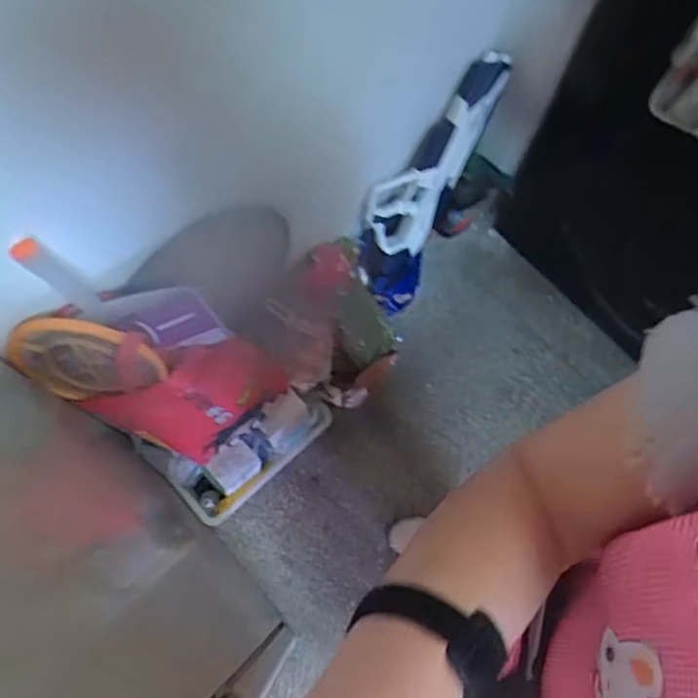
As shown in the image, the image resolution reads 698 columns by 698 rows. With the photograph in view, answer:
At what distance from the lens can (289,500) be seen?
1504mm

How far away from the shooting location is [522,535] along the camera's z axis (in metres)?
0.355

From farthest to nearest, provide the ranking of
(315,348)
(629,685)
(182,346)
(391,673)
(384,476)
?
(384,476)
(315,348)
(182,346)
(629,685)
(391,673)

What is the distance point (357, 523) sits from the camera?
1.512 meters

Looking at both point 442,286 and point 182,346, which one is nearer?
point 182,346

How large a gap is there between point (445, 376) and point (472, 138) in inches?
23.94

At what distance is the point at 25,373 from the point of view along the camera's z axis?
3.038ft

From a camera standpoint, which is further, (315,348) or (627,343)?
(627,343)

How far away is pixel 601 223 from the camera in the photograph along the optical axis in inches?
59.37

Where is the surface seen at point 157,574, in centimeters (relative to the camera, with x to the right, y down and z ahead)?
(-37.3, 44.0, 118.1)

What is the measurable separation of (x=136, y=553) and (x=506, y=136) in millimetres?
1143

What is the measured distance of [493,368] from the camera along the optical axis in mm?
1595

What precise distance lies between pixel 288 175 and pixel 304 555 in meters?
0.883

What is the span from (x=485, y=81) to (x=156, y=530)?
1.094 metres

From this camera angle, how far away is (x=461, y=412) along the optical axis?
1.572m

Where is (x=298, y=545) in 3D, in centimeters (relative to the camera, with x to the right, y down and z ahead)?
(-12.2, 47.7, 147.4)

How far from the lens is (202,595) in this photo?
1236mm

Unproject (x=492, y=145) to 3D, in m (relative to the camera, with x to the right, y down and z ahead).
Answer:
(0.312, -0.441, 1.316)

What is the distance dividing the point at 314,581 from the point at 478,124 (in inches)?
42.78

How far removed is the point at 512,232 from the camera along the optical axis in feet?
5.324

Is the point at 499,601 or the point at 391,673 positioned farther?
the point at 499,601

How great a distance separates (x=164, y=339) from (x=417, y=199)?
659 mm

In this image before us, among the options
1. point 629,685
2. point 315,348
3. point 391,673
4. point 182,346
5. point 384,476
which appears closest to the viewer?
point 391,673
